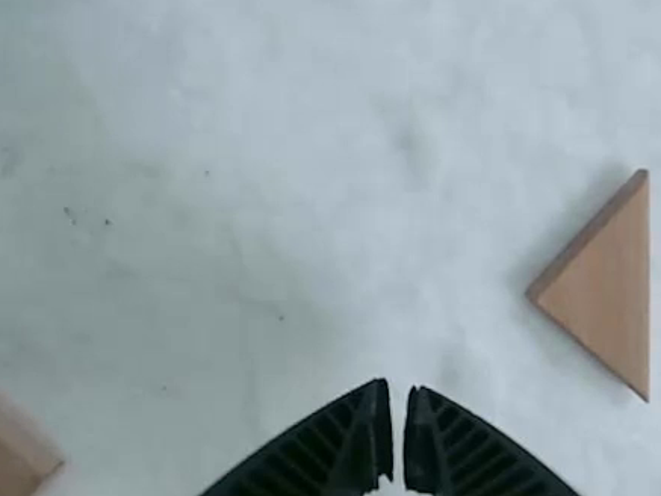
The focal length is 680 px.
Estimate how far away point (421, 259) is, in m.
0.15
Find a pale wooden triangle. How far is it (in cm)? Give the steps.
Pixel: (605, 286)
Opposite edges: (531, 285), (649, 285)
Span in pixels = 649 − 531 = 118 px
Real span ≈ 2.4 cm
Depth = focal length × real span ÷ span in pixels = 680 × 2.4 ÷ 118 = 13.8 cm
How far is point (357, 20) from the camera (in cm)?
13.5
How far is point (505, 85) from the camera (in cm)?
13.6
